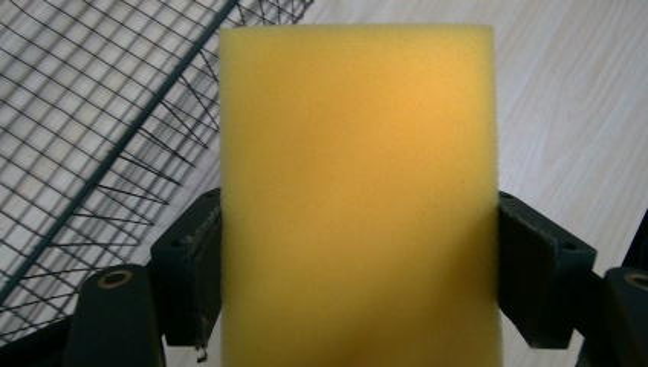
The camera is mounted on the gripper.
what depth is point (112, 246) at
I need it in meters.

around 0.189 m

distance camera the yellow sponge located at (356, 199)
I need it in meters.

around 0.072 m

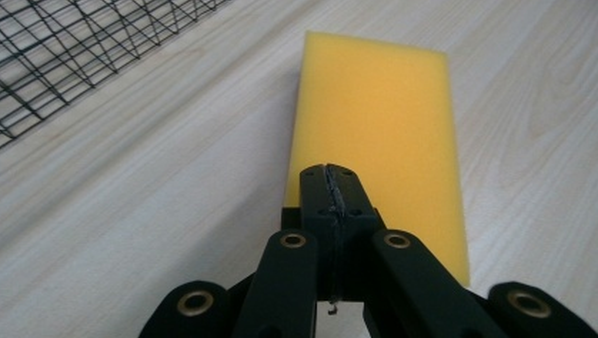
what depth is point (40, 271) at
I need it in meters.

around 0.123 m

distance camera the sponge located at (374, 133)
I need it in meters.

around 0.129 m

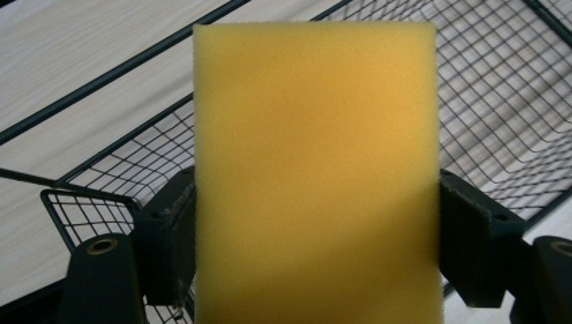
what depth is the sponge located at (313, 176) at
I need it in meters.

around 0.073 m

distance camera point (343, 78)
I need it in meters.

around 0.072 m

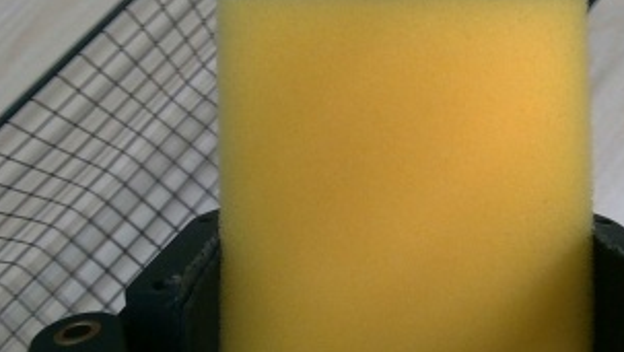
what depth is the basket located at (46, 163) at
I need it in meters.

around 0.263 m

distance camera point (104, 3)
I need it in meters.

around 0.285 m

